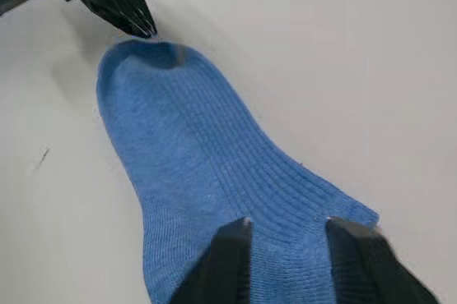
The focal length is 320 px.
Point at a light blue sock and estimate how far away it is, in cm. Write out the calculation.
Location: (203, 167)
Edges: (145, 278), (270, 141)
Size in the image = sqrt((270 - 145)^2 + (278 - 141)^2) = 185 px
Physical size ≈ 9.2 cm
Depth = focal length * physical size / size in the image = 320 * 9.2 / 185 = 15.9 cm
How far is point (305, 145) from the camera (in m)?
0.18
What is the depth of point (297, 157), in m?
0.18
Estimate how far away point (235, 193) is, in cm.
16.0
